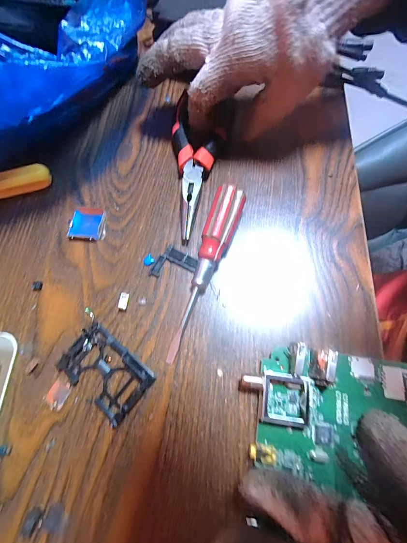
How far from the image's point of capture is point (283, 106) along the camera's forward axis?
0.727 feet

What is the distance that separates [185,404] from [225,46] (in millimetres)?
249

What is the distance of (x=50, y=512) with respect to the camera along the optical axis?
166 mm

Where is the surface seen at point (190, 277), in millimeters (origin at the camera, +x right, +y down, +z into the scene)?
(-10, 4, 220)

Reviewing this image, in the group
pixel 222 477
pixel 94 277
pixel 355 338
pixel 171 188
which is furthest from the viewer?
pixel 171 188

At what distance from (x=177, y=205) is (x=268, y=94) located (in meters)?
0.112

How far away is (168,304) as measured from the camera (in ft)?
0.698

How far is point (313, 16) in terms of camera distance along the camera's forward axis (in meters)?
0.177

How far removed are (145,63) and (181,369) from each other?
0.798 feet

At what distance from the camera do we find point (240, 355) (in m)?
0.198

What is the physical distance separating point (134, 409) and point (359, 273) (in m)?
0.194

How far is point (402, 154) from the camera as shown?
1.440 feet

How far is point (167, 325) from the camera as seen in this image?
0.679 feet

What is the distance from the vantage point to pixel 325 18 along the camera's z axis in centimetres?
17.8

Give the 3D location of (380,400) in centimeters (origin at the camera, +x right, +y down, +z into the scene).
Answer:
(11.4, 8.4, 17.9)

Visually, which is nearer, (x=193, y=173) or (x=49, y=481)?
(x=49, y=481)

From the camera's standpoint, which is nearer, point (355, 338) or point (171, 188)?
point (355, 338)

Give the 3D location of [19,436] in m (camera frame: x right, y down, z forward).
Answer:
(-0.121, 0.109, 0.182)

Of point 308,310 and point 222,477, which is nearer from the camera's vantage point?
point 222,477

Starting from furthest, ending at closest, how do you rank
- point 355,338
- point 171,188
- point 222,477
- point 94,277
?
point 171,188
point 94,277
point 355,338
point 222,477

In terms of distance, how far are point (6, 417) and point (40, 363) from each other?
3.8cm

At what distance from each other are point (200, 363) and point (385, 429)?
11.7cm

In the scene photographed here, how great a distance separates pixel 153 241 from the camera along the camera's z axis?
23.2cm
